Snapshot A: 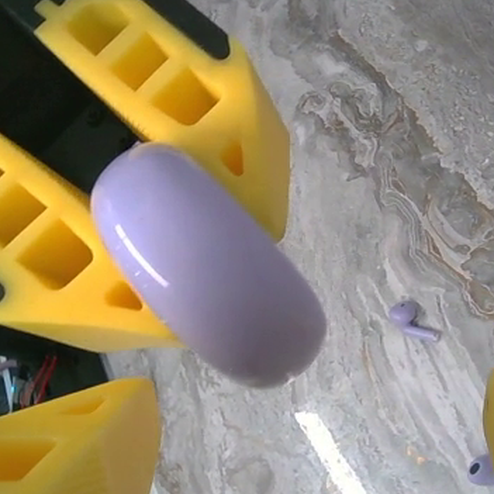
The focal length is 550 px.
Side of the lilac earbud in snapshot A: right.
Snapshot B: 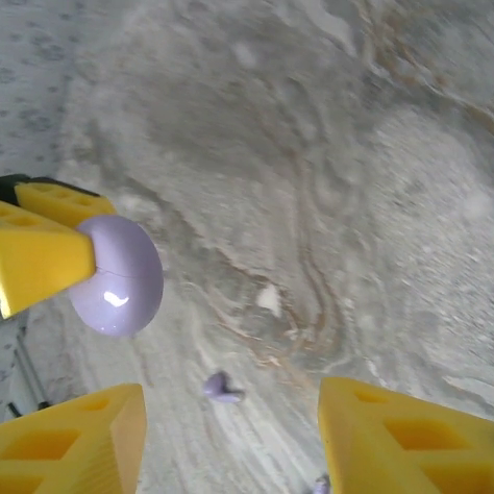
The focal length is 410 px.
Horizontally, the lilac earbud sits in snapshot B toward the left.
